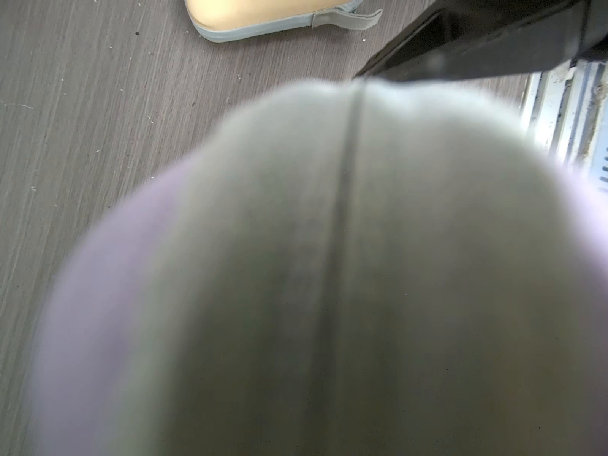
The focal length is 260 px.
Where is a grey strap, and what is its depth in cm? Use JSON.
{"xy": [350, 21], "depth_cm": 27.4}
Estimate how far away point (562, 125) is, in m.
0.282
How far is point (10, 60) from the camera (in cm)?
27.0
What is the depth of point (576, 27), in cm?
8.5
